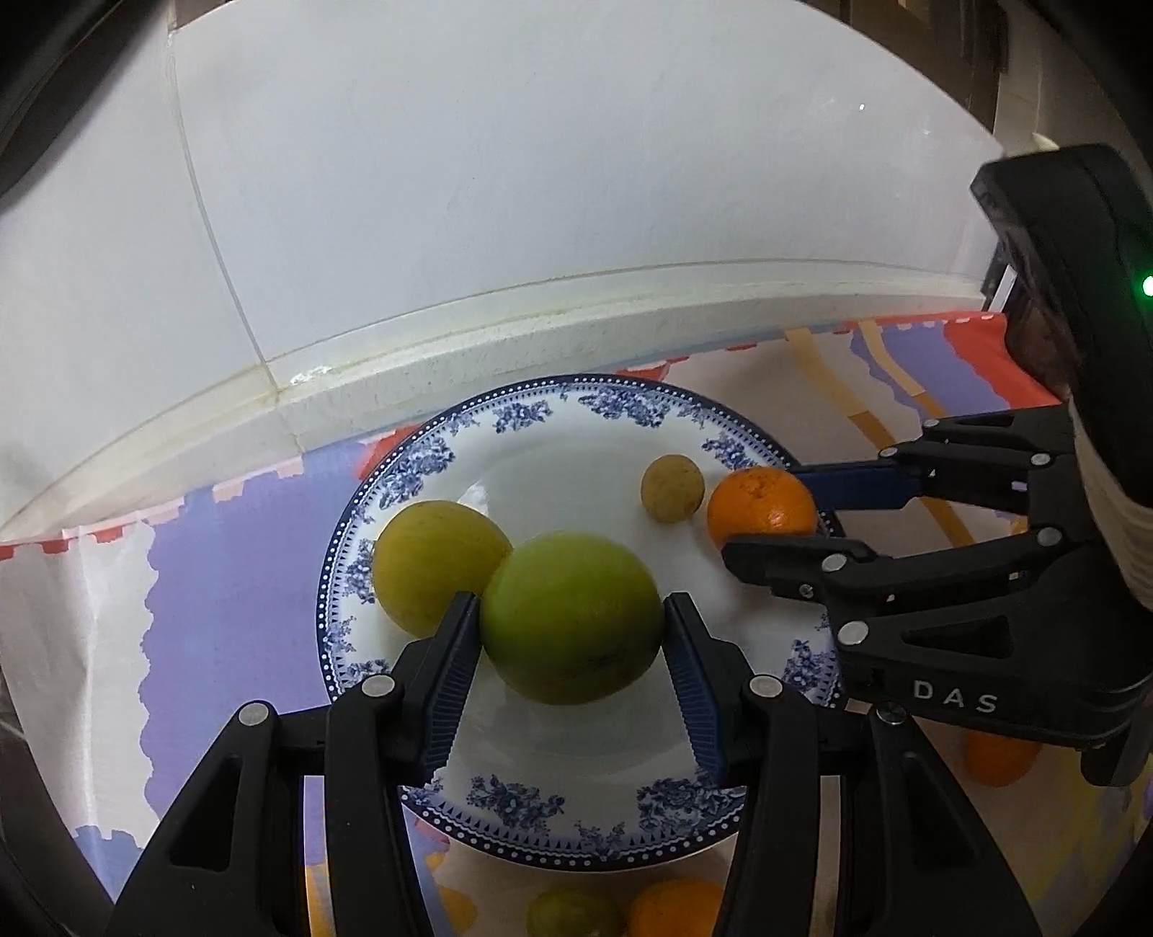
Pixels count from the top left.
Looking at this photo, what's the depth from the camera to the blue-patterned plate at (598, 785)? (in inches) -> Approx. 4.6 in
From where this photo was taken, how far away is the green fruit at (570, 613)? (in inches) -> Approx. 3.9 in
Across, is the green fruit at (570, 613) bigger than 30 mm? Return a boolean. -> True
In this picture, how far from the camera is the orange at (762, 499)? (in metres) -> Approx. 0.142 m
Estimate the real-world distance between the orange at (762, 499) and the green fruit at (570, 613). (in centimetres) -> Approx. 8.3 cm
